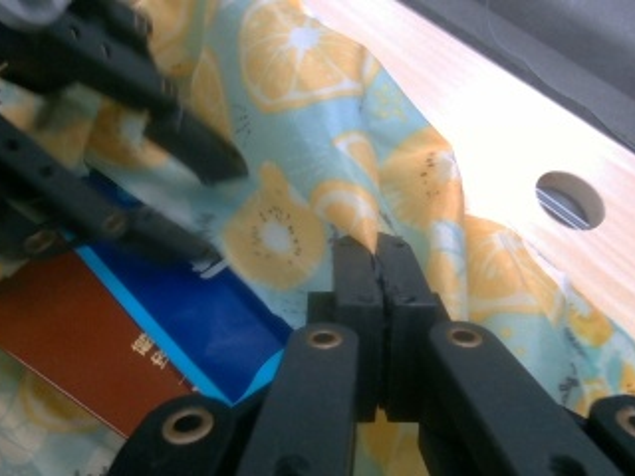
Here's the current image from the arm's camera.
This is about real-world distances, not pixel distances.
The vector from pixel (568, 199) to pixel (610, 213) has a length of 28 millimetres.
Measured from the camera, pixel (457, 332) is 71 millimetres away.
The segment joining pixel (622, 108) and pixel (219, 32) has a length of 1596 millimetres.
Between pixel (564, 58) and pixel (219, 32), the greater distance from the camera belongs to pixel (564, 58).
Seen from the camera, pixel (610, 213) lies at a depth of 279 millimetres.
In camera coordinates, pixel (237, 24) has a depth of 170 millimetres.
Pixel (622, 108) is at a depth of 1356 millimetres.
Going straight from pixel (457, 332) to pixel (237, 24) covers 151 millimetres.
